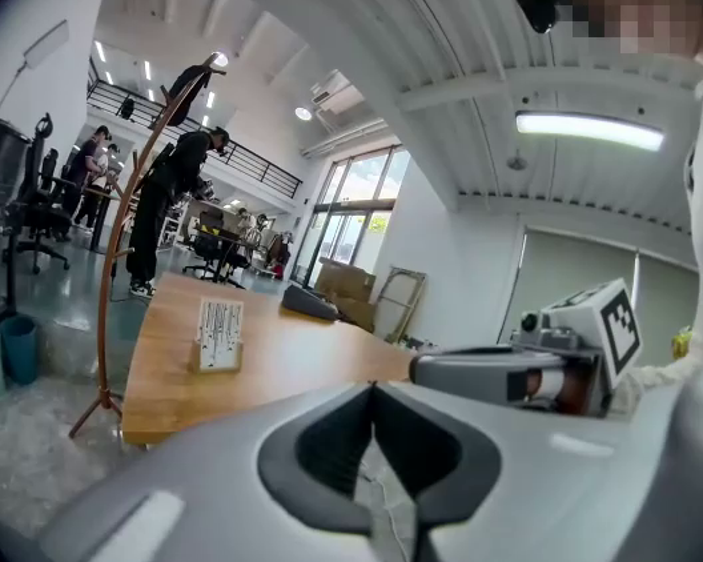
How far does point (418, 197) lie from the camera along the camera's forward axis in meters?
3.42

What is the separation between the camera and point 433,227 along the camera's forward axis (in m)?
3.14

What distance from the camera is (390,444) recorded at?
86 millimetres

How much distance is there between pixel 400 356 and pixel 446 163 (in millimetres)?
2626

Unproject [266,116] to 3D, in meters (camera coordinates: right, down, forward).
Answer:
(-2.606, -4.923, 4.872)

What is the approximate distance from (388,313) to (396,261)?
0.93 metres

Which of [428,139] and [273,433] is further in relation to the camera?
[428,139]

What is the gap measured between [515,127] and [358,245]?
11.698 feet

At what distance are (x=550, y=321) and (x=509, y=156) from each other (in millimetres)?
2669

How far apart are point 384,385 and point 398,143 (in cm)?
565.3

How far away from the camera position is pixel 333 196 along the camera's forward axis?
5562 mm

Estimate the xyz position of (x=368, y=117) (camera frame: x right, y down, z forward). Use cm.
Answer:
(36.7, -419.7, 433.8)

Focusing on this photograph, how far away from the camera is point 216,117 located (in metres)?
4.14

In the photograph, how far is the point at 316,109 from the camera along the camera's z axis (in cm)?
454.2

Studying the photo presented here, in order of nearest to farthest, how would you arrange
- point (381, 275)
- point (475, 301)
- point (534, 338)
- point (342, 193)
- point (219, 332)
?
1. point (534, 338)
2. point (219, 332)
3. point (475, 301)
4. point (381, 275)
5. point (342, 193)

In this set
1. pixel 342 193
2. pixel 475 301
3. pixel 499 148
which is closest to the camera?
pixel 499 148

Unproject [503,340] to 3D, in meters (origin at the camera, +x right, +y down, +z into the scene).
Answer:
(2.123, 0.836, 2.319)

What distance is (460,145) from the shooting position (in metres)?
1.91

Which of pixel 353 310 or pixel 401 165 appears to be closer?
pixel 353 310

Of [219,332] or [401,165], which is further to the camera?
[401,165]

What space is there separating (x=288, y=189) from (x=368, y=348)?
664.3 cm

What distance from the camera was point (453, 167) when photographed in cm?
234.0

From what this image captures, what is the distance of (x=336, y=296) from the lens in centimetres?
308.1
